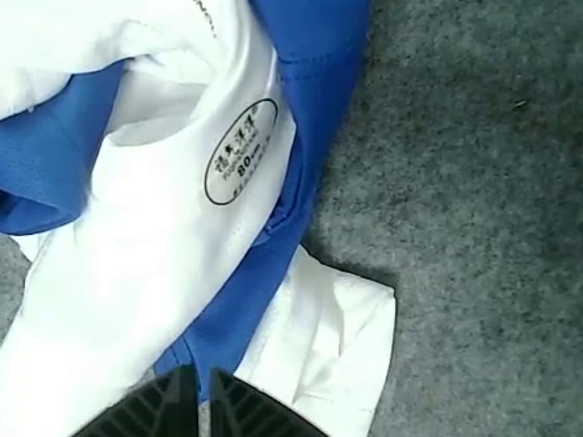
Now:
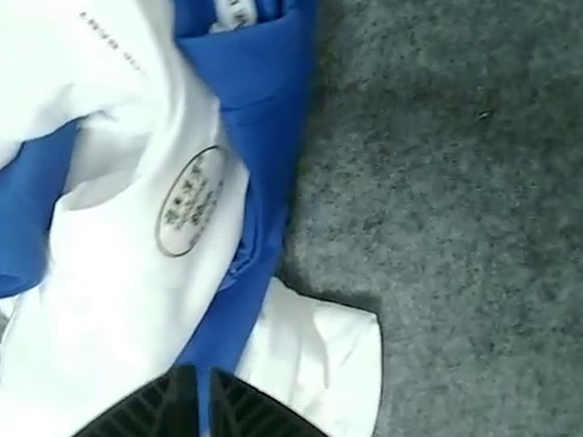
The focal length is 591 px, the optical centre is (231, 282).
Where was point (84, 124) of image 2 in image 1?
[131, 66]
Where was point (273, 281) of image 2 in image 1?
[299, 247]
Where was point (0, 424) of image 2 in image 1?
[16, 359]
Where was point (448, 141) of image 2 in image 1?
[482, 126]
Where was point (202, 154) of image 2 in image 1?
[257, 104]
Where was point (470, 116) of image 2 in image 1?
[507, 103]
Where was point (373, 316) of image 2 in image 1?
[391, 291]
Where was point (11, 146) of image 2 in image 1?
[60, 77]
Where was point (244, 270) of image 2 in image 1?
[279, 228]
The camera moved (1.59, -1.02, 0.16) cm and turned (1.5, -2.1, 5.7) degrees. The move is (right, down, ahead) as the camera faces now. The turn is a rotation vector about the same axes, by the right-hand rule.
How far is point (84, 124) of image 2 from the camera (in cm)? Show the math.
Same point in image 1: (131, 66)
Lens distortion: small
Without the rotation = (131, 66) rotated by (-1.5, 2.1, -5.7) degrees = (134, 94)
Shift in x = 134 - 84 = 50 px
Pixels from centre = 134 - 231 = -97 px
Depth = (focal length · move right - pixels from centre · move ahead) / shift = (591 · 1.59 - (-97) · 0.16) / 50 = (939.69 - (-15.52)) / 50 = 955.21 / 50 = 19.1 cm
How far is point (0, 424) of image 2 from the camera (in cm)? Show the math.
Same point in image 1: (16, 359)
Lens distortion: small
Without the rotation = (16, 359) rotated by (-1.5, 2.1, -5.7) degrees = (49, 393)
Shift in x = 49 - 0 = 49 px
Pixels from centre = 49 - 231 = -182 px
Depth = (focal length · move right - pixels from centre · move ahead) / shift = (591 · 1.59 - (-182) · 0.16) / 49 = (939.69 - (-29.12)) / 49 = 968.81 / 49 = 19.8 cm
